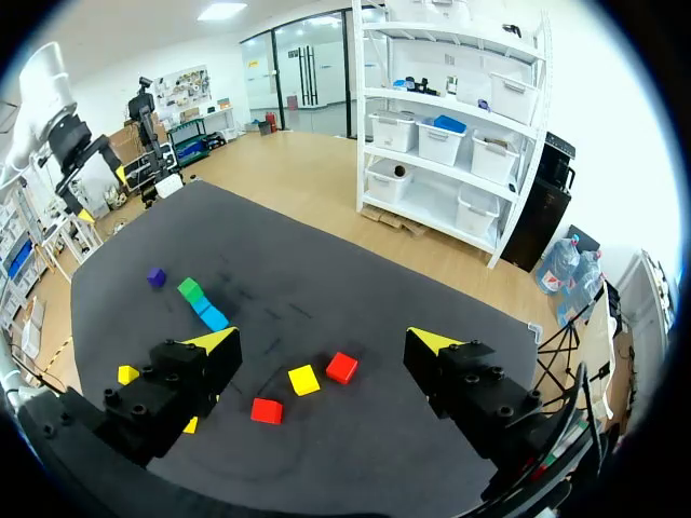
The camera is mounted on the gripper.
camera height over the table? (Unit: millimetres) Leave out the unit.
316
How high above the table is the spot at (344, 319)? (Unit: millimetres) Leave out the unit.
0
